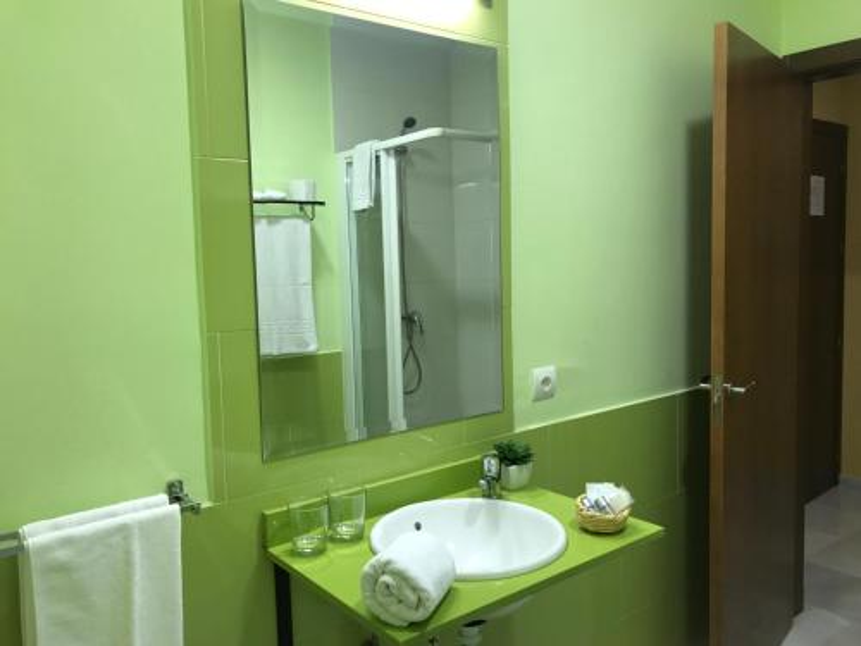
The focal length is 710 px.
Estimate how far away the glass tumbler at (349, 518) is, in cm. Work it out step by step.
Edges: (347, 489), (347, 542)
True size ≈ 10.2 cm
Apparent size = 542 - 489 = 53 px
Distance = focal length · true size / apparent size = 710 · 10.2 / 53 = 136.6 cm
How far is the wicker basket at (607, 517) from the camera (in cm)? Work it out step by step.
Edges: (576, 504), (629, 517)
True size ≈ 10.7 cm
Apparent size = √((629 - 576)² + (517 - 504)²) = 55 px
Distance = focal length · true size / apparent size = 710 · 10.7 / 55 = 138.1 cm
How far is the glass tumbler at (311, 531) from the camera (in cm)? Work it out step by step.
Edges: (308, 501), (308, 556)
True size ≈ 10.3 cm
Apparent size = 556 - 501 = 55 px
Distance = focal length · true size / apparent size = 710 · 10.3 / 55 = 133.0 cm
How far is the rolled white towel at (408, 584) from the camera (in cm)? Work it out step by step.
Edges: (408, 532), (408, 626)
True size ≈ 14.1 cm
Apparent size = 626 - 532 = 94 px
Distance = focal length · true size / apparent size = 710 · 14.1 / 94 = 106.5 cm
